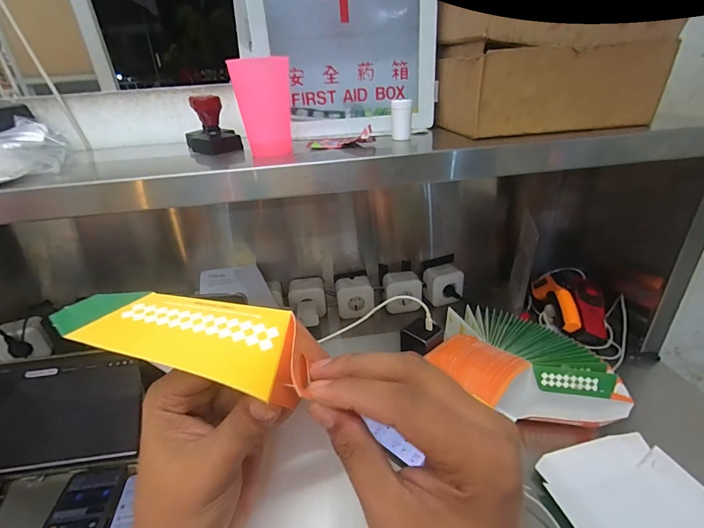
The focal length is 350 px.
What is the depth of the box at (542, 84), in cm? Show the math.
Edge pixels: (438, 89), (665, 87)
Real size ≈ 33.6 cm
Size in pixels = √((665 − 438)² + (89 − 87)²) = 227 px
Distance from the camera = focal length × real size ÷ size in pixels = 350 × 33.6 ÷ 227 = 51.8 cm
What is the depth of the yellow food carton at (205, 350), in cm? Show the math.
Edge pixels: (50, 314), (303, 396)
Real size ≈ 13.8 cm
Size in pixels = √((303 − 50)² + (396 − 314)²) = 266 px
Distance from the camera = focal length × real size ÷ size in pixels = 350 × 13.8 ÷ 266 = 18.2 cm
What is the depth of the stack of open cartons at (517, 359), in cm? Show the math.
Edge pixels: (444, 329), (628, 415)
Real size ≈ 32.4 cm
Size in pixels = √((628 − 444)² + (415 − 329)²) = 203 px
Distance from the camera = focal length × real size ÷ size in pixels = 350 × 32.4 ÷ 203 = 55.9 cm
